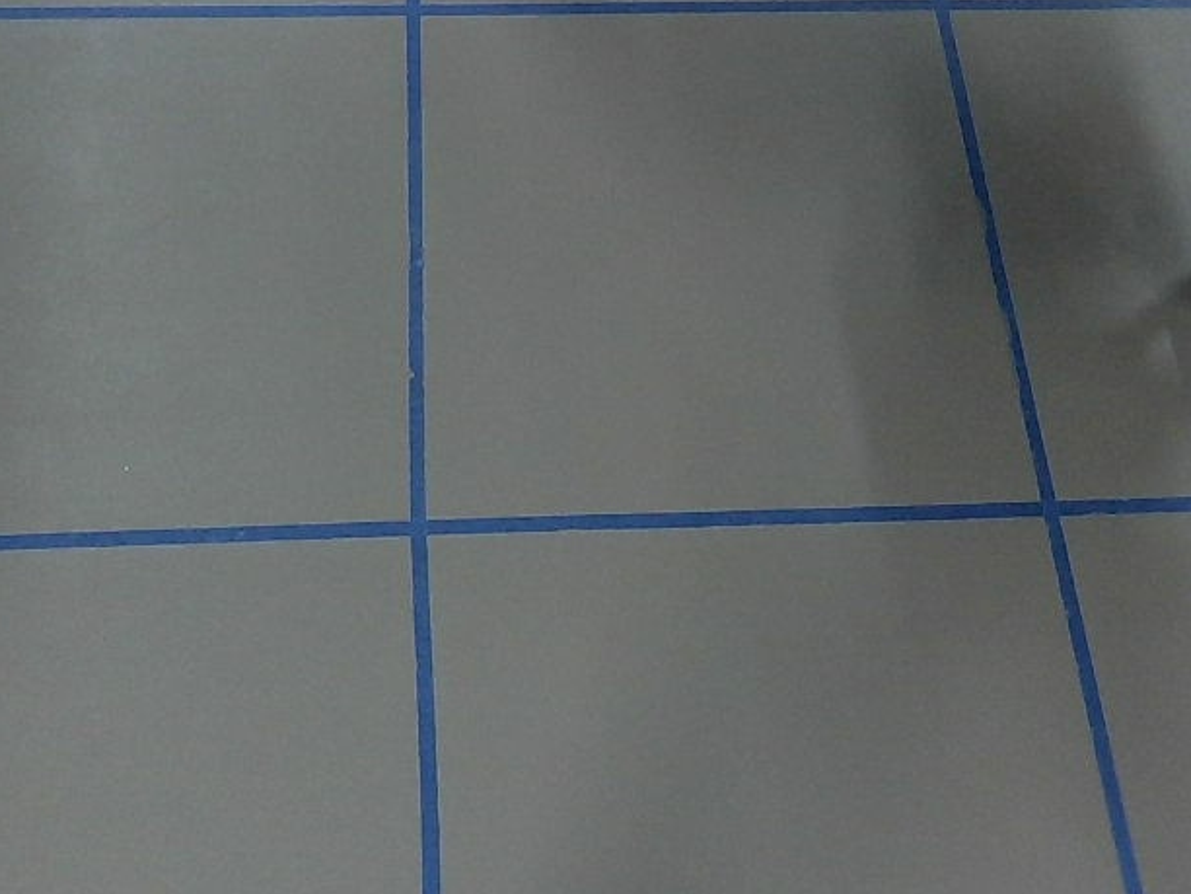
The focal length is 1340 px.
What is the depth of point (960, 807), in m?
0.779
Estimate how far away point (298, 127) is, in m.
0.954
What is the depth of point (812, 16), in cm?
101.4
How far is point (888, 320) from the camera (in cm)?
91.3
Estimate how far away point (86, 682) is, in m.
0.786
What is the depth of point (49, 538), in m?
0.821
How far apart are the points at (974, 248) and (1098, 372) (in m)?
0.118
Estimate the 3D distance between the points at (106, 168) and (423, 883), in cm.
51.5
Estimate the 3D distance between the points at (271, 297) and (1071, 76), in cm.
61.4
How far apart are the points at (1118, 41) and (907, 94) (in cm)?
17.7
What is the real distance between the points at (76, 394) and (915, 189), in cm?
59.4
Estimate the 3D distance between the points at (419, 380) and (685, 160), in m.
0.254
